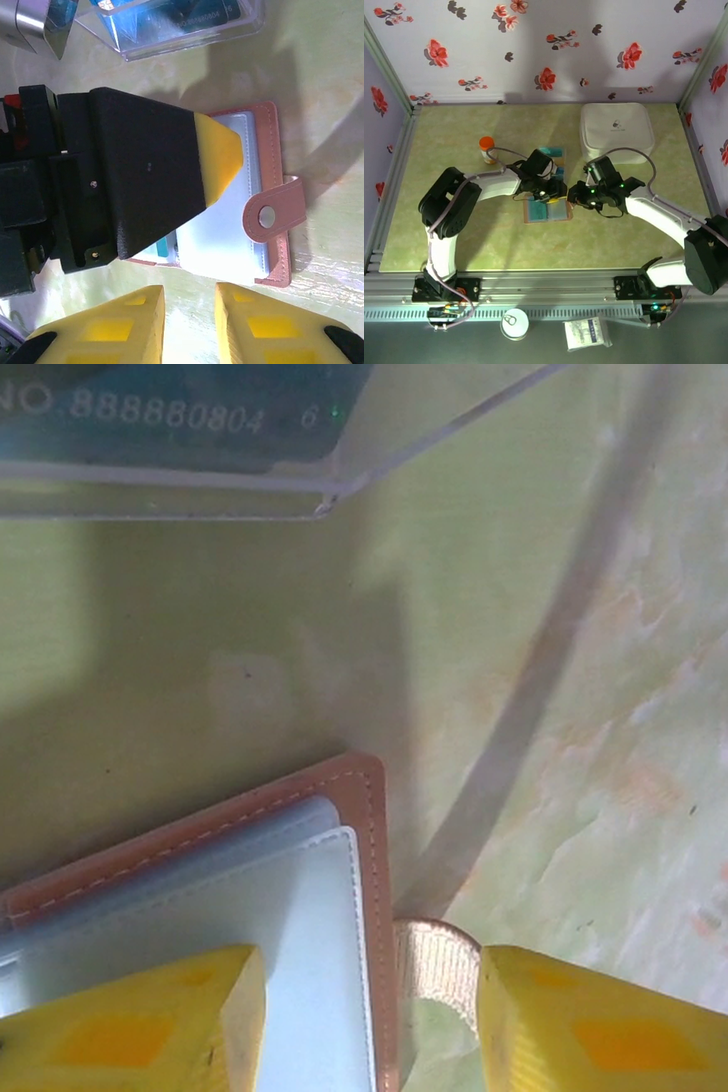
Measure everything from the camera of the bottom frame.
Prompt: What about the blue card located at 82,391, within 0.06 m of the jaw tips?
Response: No.

